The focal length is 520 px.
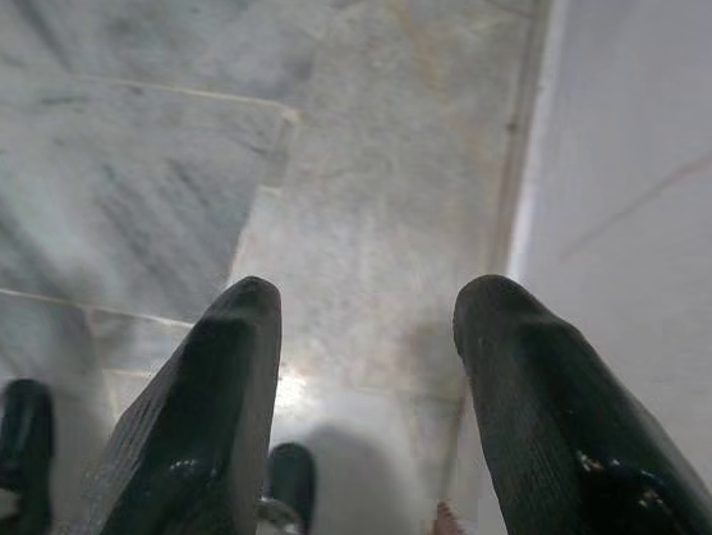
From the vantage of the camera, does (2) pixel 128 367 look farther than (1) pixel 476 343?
Yes

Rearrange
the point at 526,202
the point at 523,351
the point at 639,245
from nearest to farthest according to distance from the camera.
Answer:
the point at 523,351 → the point at 639,245 → the point at 526,202

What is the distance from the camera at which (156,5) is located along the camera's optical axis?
77.3cm

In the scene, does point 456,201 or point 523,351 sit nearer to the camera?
point 523,351

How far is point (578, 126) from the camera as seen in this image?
1.782 feet

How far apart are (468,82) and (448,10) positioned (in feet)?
0.390

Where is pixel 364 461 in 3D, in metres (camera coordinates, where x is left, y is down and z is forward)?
(-0.011, 0.241, 0.652)

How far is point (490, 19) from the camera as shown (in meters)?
0.775

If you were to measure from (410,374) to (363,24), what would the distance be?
50.4 centimetres

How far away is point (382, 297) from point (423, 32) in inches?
15.55

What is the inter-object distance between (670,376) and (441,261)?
0.401 m

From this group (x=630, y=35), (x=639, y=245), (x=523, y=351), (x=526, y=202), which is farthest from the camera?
(x=526, y=202)

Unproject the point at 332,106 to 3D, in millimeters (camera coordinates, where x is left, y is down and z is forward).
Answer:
(33, -227, 737)

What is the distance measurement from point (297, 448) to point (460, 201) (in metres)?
0.388

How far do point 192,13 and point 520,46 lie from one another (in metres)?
0.487

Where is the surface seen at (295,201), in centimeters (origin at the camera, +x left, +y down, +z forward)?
(8.2, -9.0, 70.8)

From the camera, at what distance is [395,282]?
692 mm

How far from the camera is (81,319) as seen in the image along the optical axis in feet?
2.205

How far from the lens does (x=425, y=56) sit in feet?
2.485

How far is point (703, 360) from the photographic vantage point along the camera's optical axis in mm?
288

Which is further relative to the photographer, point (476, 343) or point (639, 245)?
point (639, 245)

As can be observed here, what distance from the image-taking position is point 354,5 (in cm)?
77.0

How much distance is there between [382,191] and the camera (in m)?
0.715
